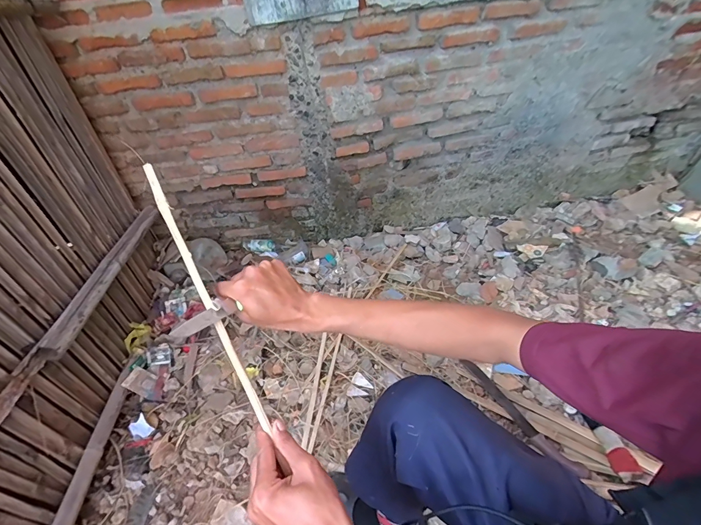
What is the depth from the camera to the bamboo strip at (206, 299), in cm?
43.2
